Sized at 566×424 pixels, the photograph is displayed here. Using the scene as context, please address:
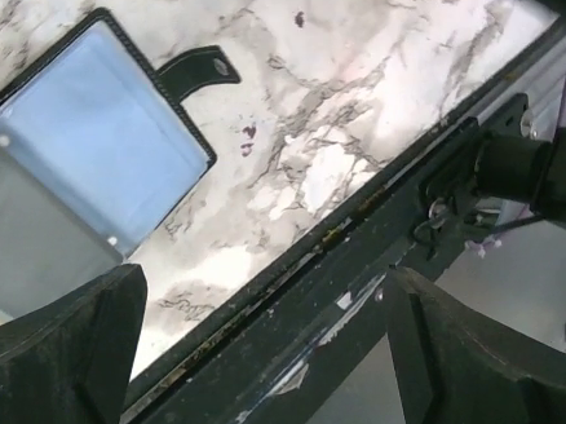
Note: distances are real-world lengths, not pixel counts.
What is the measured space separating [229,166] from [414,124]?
195 mm

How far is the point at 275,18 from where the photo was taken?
31.2cm

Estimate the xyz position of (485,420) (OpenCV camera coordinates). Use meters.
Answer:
(0.032, 0.033, 0.078)

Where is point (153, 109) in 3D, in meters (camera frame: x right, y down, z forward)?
(-0.067, -0.053, 0.263)

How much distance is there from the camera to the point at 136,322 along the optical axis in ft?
0.466

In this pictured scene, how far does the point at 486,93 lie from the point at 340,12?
0.751 ft

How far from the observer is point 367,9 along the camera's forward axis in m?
0.364

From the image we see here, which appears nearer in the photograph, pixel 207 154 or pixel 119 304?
pixel 119 304

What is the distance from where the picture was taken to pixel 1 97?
0.723 ft

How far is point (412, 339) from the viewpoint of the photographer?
12.3 cm

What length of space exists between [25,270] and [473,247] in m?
0.457

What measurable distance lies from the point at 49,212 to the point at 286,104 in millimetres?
165

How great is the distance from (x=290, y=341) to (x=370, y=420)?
16.5 cm

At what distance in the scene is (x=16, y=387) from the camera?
3.15 inches

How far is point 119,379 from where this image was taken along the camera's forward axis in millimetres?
128

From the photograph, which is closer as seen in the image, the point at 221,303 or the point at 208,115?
the point at 208,115

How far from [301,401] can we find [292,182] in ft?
0.606

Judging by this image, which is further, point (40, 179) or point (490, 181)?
point (490, 181)

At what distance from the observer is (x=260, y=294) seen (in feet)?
1.200

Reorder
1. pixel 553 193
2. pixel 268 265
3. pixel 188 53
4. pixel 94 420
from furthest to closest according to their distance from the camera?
pixel 553 193
pixel 268 265
pixel 188 53
pixel 94 420

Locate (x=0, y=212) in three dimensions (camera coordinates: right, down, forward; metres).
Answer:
(-0.123, 0.000, 0.219)

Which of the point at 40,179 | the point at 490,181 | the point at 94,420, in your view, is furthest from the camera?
the point at 490,181

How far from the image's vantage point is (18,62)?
0.734 ft
